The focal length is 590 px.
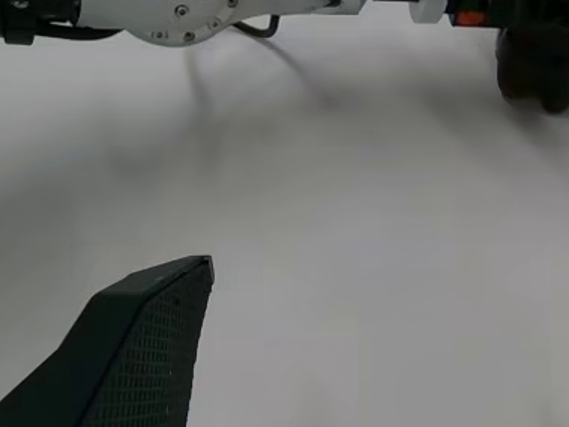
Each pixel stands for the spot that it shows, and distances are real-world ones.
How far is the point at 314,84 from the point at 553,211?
0.142m

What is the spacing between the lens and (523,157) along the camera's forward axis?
0.270 m

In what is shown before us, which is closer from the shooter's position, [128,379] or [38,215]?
[128,379]

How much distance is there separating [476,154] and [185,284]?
214 mm

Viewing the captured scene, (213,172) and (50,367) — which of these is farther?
(213,172)

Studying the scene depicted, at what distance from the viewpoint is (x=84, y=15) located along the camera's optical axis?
0.236 metres

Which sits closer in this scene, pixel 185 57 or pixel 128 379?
pixel 128 379

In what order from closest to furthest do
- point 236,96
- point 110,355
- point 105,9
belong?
point 110,355
point 105,9
point 236,96

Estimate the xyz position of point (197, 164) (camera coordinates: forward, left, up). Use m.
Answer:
(0.289, 0.041, 0.023)

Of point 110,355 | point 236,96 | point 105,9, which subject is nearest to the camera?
point 110,355

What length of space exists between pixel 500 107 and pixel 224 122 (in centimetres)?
14.1

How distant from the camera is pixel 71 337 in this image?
7.3cm

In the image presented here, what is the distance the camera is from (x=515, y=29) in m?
0.274

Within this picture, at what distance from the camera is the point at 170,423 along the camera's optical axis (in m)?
0.083

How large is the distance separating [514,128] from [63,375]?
0.263 metres

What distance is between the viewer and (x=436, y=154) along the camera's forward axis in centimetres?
27.7

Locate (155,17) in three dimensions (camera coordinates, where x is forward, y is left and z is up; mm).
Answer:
(242, 51, 78)

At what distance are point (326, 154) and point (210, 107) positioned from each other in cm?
7.2

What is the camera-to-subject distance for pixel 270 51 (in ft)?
1.129

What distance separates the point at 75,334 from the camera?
7.3cm

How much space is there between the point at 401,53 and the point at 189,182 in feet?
0.467

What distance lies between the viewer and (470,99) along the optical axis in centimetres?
30.0

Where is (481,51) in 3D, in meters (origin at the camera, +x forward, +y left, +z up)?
(0.325, -0.111, 0.091)
